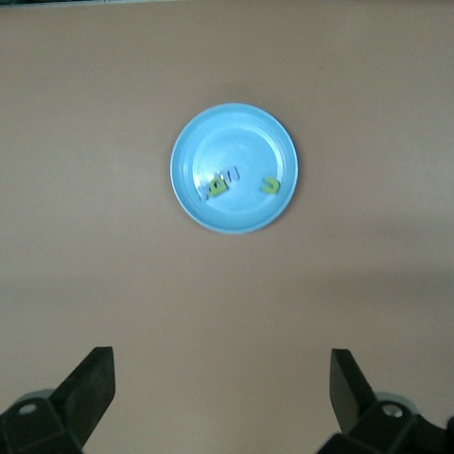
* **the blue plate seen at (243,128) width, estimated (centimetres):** 20.1
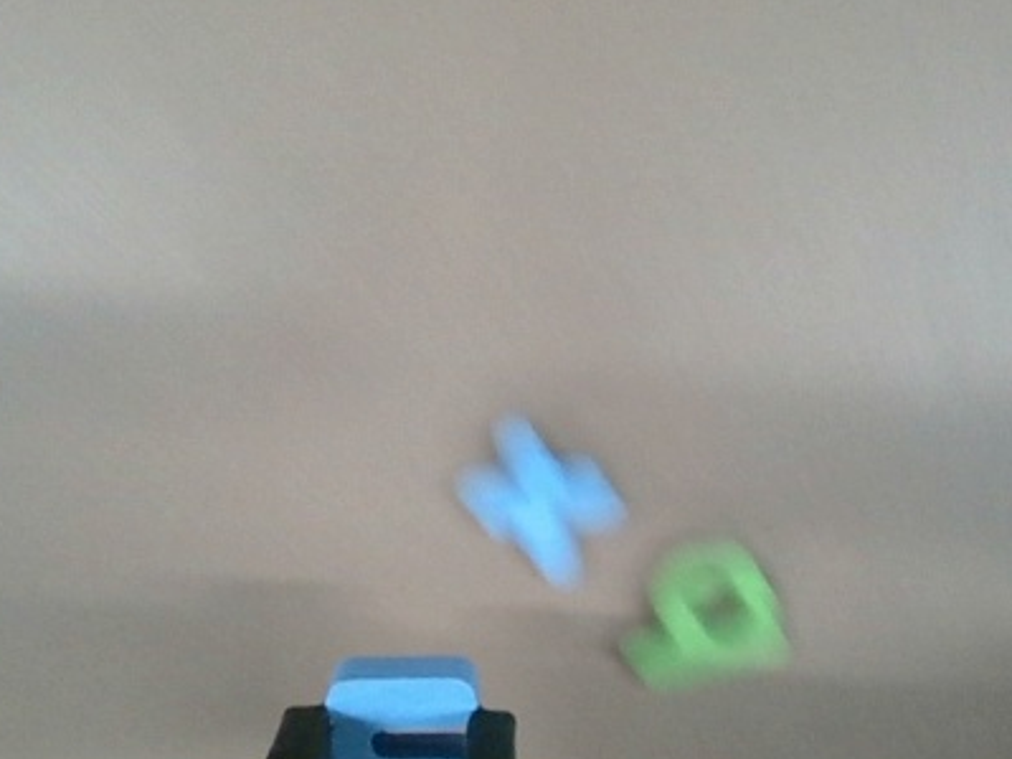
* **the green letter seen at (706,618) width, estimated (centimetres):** 3.0
